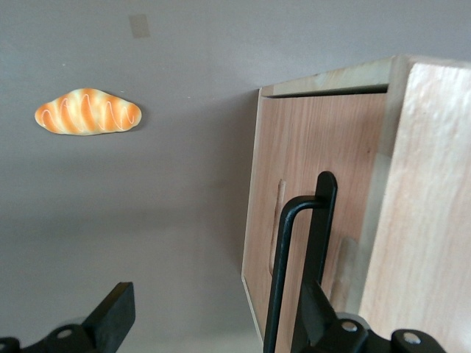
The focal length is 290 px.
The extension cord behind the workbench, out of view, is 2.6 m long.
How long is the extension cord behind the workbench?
2.6 m
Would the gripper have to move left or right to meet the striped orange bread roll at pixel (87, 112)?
Left
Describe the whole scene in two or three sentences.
A light wooden cabinet-like box with a black handle stands on a plain grey surface. An orange bread-like item with pale stripes lies away from it. Dark gripper parts show along the bottom edge.
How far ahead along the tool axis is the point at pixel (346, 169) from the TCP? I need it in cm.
4.3 centimeters
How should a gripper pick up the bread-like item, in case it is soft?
Gently, around its middle
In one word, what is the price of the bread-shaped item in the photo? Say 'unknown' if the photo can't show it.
Unknown
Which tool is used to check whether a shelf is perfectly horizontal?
A spirit level
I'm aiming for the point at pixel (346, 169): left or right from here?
Right
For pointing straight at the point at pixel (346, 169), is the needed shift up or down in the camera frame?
Up
